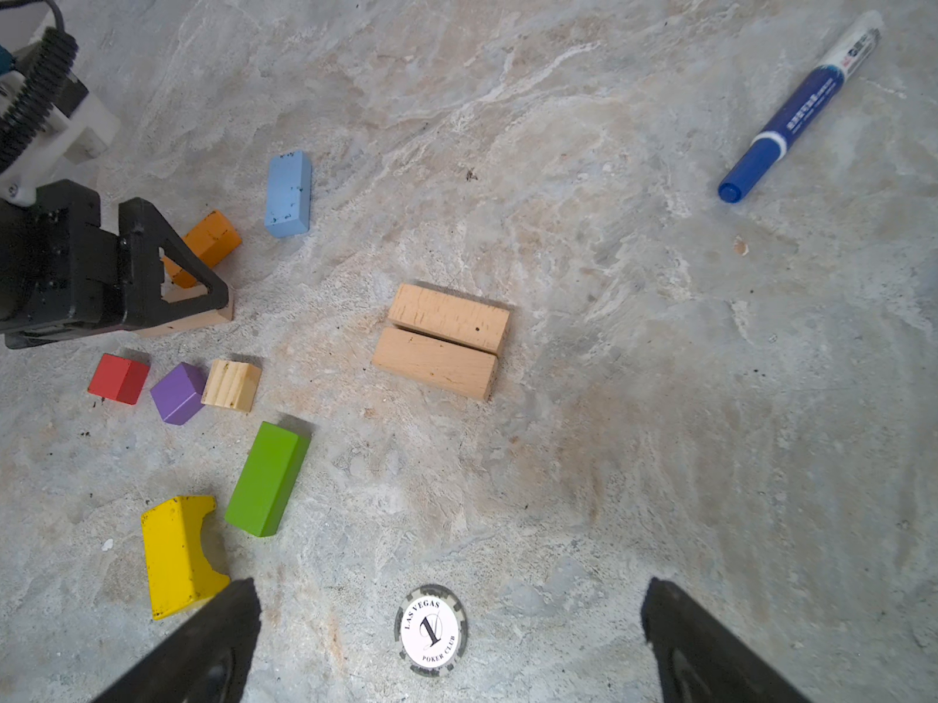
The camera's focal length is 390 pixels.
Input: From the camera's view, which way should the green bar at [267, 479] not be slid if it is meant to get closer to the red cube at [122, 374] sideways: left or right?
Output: Right
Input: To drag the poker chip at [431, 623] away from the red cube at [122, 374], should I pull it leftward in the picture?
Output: No
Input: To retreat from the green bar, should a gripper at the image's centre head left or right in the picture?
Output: Right
